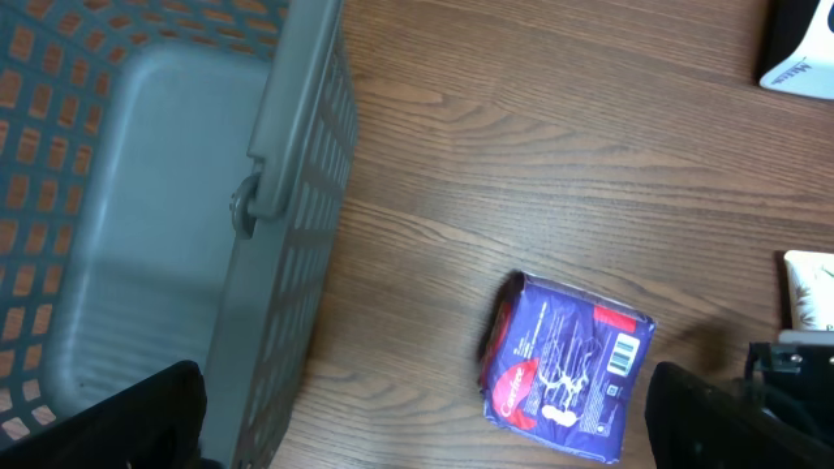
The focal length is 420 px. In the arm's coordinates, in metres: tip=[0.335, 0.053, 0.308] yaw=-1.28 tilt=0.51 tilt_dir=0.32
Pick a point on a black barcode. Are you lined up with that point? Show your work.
Black barcode: pixel (627, 344)
Where the gripper would land: (421, 287)
Offset right in the image ≈ 0.171 m
Offset up in the image ≈ -0.041 m
Image right, in the arm's axes = (cos(yaw), sin(yaw)) = (cos(-1.28), sin(-1.28)) = (0.287, -0.958)
Image up, in the arm's axes = (-sin(yaw), cos(yaw)) = (0.958, 0.287)
Move = offset right × image right + offset up × image up = 0.171 × (0.287, -0.958) + (-0.041) × (0.958, 0.287) = (0.010, -0.176) m
Target = tip + move = (0.335, 0.053) + (0.010, -0.176) = (0.345, -0.123) m
Distance to move = √(0.010² + (-0.176)²) = 0.176 m
Lined up (within 0.02 m)? 0.176 ≥ 0.02, so no
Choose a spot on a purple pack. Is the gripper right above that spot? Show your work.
Purple pack: pixel (571, 339)
Where the gripper would land: (421, 287)
Offset right in the image ≈ 0.125 m
Offset up in the image ≈ -0.037 m
Image right, in the arm's axes = (cos(yaw), sin(yaw)) = (cos(-1.28), sin(-1.28)) = (0.287, -0.958)
Image up, in the arm's axes = (-sin(yaw), cos(yaw)) = (0.958, 0.287)
Move = offset right × image right + offset up × image up = 0.125 × (0.287, -0.958) + (-0.037) × (0.958, 0.287) = (0.000, -0.130) m
Target = tip + move = (0.335, 0.053) + (0.000, -0.130) = (0.335, -0.077) m
Distance to move = √(0.000² + (-0.130)²) = 0.130 m
Lined up (within 0.02 m)? 0.130 ≥ 0.02, so no
